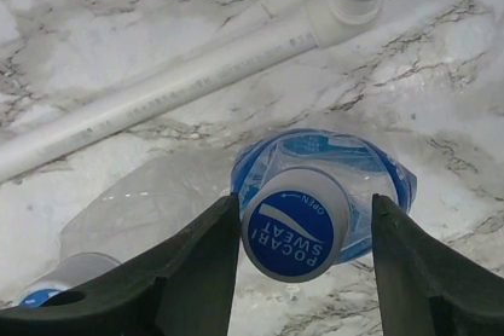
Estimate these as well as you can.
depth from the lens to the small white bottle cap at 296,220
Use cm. 13.1 cm.
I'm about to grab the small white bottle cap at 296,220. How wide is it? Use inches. 1.3 in.
